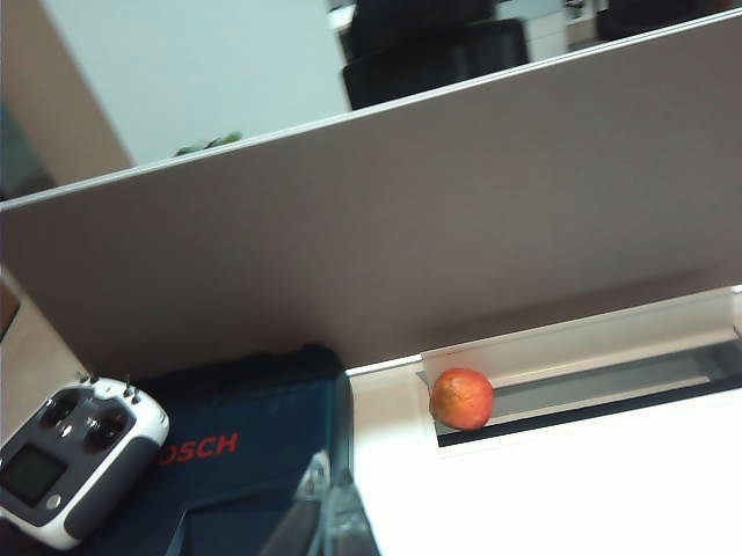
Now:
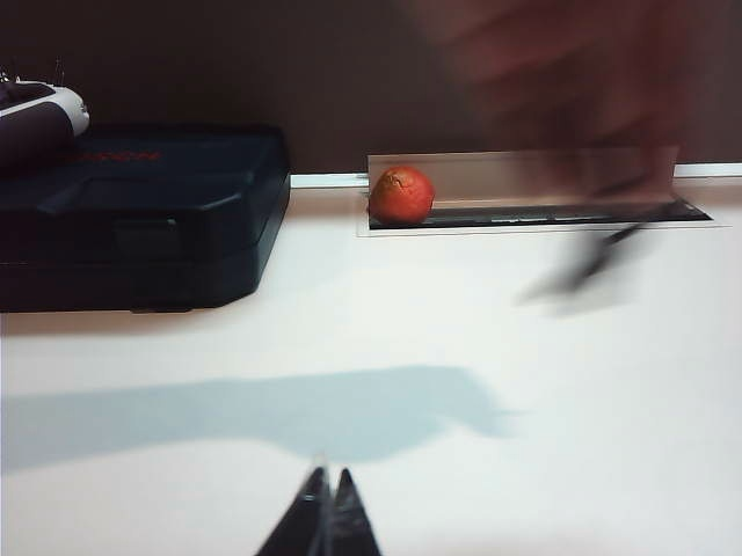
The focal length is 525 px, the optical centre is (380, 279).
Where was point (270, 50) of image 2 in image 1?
[308, 285]
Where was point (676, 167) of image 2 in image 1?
[737, 288]
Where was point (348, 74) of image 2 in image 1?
[385, 286]
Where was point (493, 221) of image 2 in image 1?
[559, 413]
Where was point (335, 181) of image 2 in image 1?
[392, 364]
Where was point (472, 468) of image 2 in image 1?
out of view
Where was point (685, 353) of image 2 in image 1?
out of view
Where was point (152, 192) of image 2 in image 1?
[248, 533]
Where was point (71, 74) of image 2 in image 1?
[134, 340]
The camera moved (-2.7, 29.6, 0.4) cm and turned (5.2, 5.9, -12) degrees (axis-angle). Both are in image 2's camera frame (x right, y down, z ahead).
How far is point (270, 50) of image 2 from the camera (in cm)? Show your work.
Same point in image 1: (308, 285)
Lens distortion: small
With the camera's turn undone = (308, 285) rotated by (-5.2, -5.9, 12) degrees = (247, 312)
Parallax in y = 312 - 50 = 262 px
Pixels from centre = 312 - 279 = 33 px
Depth = (focal length * move down - pixels from centre * move ahead) / parallax = (525 * 29.6 - 33 * 0.4) / 262 = (15540 - 13.2) / 262 = 15526.8 / 262 = 59.3 cm
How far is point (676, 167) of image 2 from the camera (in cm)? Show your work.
Same point in image 1: (737, 288)
Lens distortion: small
With the camera's turn undone = (737, 288) rotated by (-5.2, -5.9, 12) degrees = (653, 399)
Parallax in y = 399 - 167 = 232 px
Pixels from centre = 399 - 279 = 120 px
Depth = (focal length * move down - pixels from centre * move ahead) / parallax = (525 * 29.6 - 120 * 0.4) / 232 = (15540 - 48) / 232 = 15492 / 232 = 66.8 cm
